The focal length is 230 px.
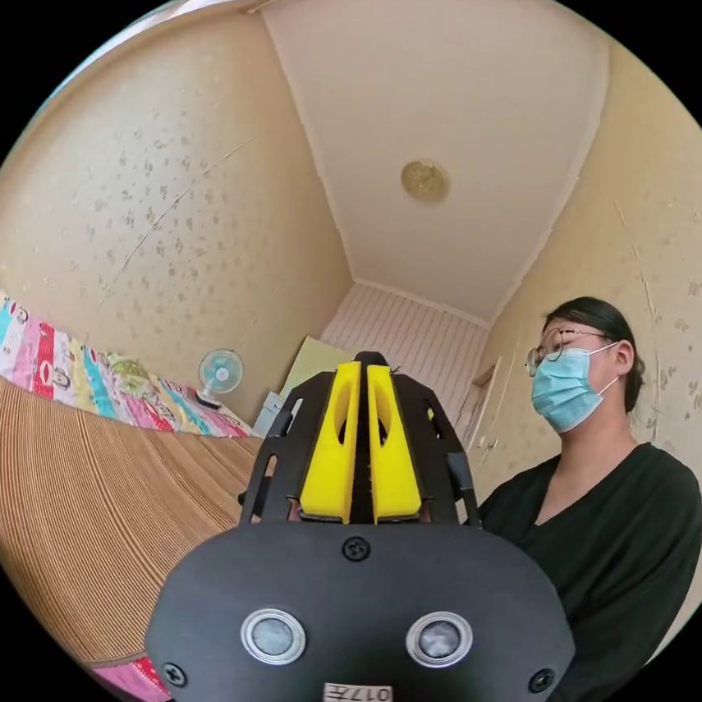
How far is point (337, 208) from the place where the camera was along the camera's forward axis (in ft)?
8.650

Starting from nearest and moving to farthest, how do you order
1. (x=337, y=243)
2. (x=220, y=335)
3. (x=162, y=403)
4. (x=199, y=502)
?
(x=199, y=502) < (x=162, y=403) < (x=220, y=335) < (x=337, y=243)

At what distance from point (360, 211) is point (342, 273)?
1.136 metres

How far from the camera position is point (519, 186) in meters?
1.369

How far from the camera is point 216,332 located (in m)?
2.001

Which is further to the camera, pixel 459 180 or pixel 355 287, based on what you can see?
pixel 355 287

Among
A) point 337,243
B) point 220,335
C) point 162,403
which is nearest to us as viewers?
point 162,403

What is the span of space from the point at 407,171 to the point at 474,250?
111.7cm

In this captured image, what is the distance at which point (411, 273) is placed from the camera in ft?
10.350

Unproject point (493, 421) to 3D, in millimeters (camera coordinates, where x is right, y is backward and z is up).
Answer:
(1133, -1574, -548)

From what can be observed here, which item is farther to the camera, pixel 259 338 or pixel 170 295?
pixel 259 338

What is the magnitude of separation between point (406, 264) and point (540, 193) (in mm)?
1939

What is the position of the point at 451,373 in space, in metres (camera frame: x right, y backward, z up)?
(1.423, -3.104, -0.303)

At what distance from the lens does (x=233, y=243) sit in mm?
1820

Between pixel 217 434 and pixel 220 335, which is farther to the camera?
pixel 220 335

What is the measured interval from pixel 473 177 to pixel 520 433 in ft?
6.800

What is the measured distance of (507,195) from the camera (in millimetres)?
1507

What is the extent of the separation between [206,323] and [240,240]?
791 mm

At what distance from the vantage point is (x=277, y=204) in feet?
6.609

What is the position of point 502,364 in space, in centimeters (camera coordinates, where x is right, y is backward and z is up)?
(144.5, -192.5, -11.3)

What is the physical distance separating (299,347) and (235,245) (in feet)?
5.677

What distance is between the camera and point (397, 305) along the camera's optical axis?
3647 millimetres

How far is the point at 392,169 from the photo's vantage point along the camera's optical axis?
6.048 feet
